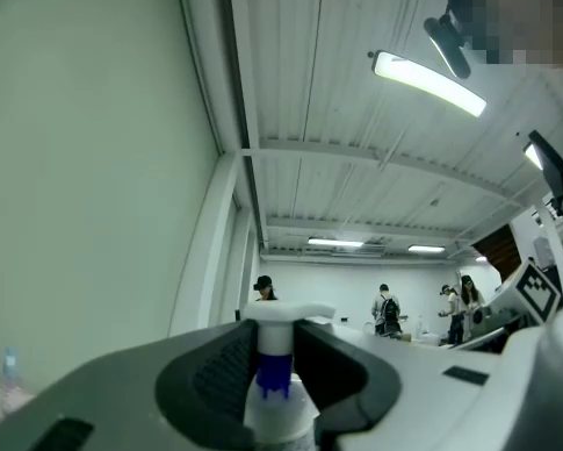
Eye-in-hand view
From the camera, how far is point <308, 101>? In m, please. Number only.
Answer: 1.48
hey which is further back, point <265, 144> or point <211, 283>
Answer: point <265, 144>
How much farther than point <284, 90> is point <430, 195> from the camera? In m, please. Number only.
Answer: 1.05
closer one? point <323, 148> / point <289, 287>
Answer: point <323, 148>
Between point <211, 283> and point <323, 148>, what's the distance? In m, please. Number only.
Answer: 1.71
